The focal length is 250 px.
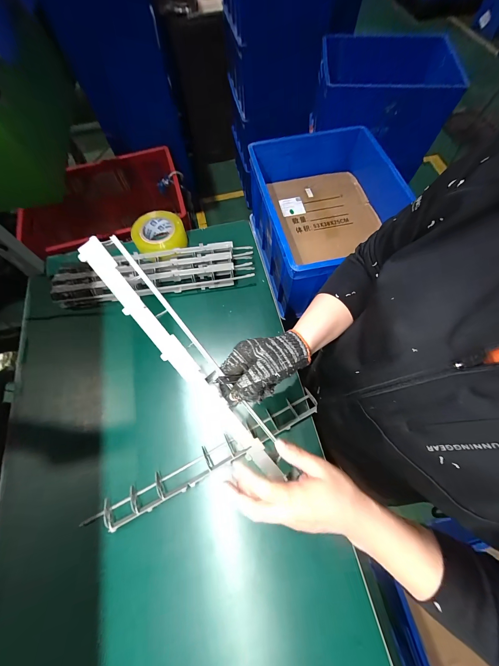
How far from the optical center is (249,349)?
0.999ft

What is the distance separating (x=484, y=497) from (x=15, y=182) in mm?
1331

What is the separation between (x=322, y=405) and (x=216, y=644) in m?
0.389

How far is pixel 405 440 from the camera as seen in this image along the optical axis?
0.759ft

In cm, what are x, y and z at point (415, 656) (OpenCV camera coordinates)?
(59.8, 116.6, 90.3)

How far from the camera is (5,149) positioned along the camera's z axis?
74.4cm

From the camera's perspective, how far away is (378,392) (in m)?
0.256

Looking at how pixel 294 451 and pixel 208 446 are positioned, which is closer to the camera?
pixel 294 451

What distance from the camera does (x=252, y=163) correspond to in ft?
2.596

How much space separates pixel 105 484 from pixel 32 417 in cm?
20.6

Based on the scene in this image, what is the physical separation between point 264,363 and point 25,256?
2.224 ft

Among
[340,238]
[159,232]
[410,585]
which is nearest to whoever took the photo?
[410,585]

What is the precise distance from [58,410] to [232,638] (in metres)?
0.491

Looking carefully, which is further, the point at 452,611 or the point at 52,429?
the point at 52,429

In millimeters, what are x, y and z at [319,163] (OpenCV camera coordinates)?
(254, -610, 895)

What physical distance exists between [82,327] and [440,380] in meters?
0.678

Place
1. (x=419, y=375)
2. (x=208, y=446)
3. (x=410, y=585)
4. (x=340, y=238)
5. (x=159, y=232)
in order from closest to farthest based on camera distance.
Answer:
(x=419, y=375) < (x=410, y=585) < (x=208, y=446) < (x=159, y=232) < (x=340, y=238)

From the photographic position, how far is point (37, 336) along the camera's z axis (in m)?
0.585

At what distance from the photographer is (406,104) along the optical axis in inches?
37.51

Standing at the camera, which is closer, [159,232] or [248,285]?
[248,285]

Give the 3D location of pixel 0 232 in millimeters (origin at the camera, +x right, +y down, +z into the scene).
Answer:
(-546, -219, 549)

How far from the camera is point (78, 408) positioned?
51.3 cm

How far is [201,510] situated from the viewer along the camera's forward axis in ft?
1.468
